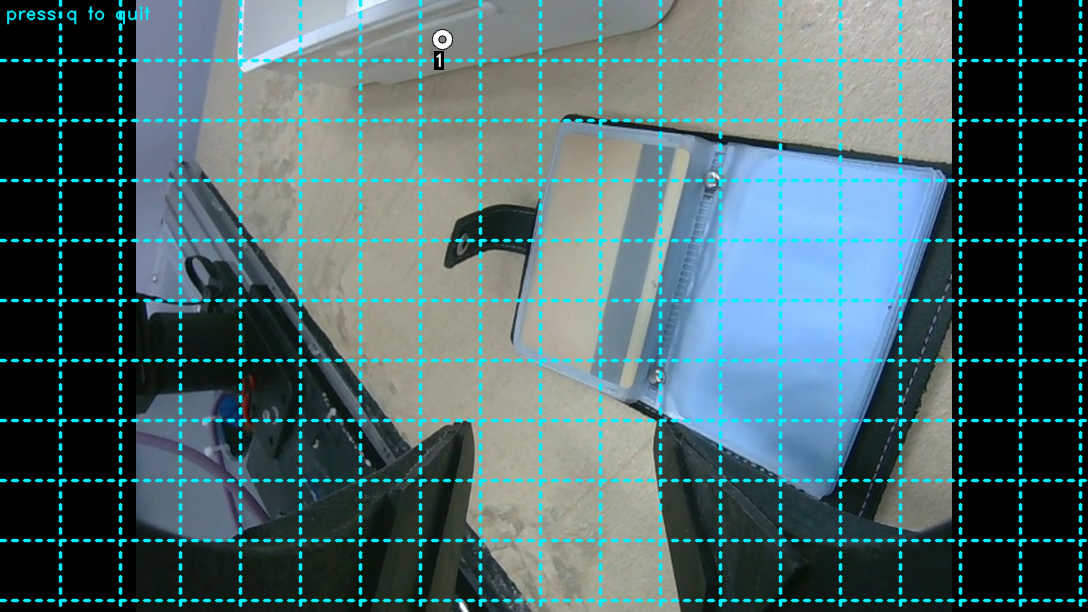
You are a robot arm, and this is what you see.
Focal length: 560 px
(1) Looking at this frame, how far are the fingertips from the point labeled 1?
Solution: about 16.9 cm
